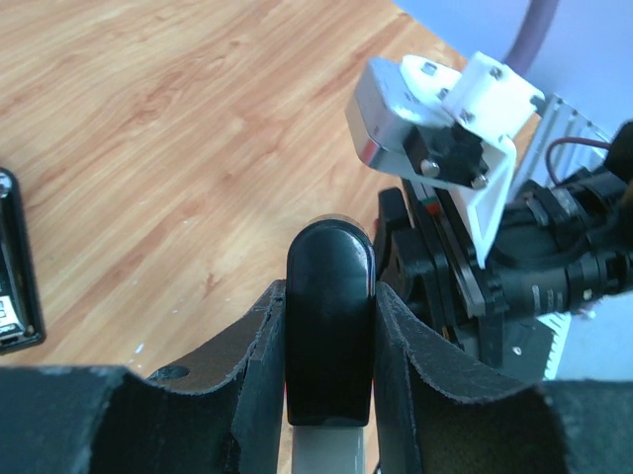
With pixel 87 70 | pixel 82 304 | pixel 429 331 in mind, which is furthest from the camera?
pixel 87 70

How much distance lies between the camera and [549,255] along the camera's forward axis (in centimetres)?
17.7

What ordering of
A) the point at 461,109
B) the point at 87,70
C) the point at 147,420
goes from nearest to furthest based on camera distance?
the point at 147,420
the point at 461,109
the point at 87,70

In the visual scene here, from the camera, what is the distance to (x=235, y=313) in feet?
1.208

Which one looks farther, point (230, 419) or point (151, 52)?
point (151, 52)

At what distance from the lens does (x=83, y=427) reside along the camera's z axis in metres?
0.032

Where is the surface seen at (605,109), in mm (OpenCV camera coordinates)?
(444, -197, 632)

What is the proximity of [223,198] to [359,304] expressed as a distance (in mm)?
309

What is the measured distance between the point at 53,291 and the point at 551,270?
0.341 metres

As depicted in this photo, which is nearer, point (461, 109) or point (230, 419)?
point (230, 419)

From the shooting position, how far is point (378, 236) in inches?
8.08

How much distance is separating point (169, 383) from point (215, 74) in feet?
1.507

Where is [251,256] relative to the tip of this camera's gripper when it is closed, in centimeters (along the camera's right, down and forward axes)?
(-6.4, -0.1, 24.6)

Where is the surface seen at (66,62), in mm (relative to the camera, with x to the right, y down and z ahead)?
(-241, -169, 421)

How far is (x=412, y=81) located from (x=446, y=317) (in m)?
0.100

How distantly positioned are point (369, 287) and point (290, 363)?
0.113ft

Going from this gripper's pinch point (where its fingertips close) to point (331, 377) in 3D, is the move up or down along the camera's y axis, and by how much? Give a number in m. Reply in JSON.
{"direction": "down", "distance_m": 0.025}

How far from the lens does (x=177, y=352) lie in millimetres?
342

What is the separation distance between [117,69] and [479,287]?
425mm

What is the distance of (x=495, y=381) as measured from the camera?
6.9 centimetres

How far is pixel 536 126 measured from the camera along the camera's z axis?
2.006 feet

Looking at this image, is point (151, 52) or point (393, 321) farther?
point (151, 52)

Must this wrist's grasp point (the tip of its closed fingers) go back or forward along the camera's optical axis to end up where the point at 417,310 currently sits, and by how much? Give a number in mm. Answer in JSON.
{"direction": "forward", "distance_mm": 39}

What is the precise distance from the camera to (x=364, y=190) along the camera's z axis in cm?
46.6

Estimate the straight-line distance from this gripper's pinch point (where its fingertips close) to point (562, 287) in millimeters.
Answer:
104

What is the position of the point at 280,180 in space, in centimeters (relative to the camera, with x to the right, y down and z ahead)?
(-3.6, -5.8, 43.9)

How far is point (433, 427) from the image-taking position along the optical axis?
2.43 inches
